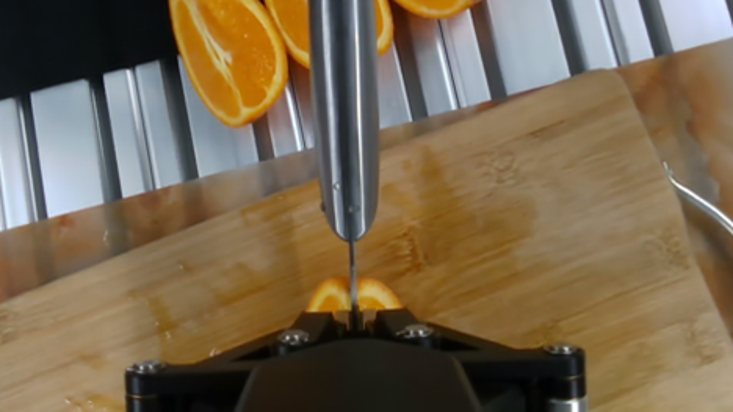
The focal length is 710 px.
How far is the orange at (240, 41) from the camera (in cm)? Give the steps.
True span ≈ 4.7 cm
Edges: (186, 66), (274, 26)
Span in pixels = √((274 − 186)² + (66 − 26)²) = 97 px
Depth = focal length × true span ÷ span in pixels = 710 × 4.7 ÷ 97 = 34.4 cm
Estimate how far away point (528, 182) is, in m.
0.33
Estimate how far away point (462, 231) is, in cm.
32.6
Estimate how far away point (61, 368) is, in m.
0.33
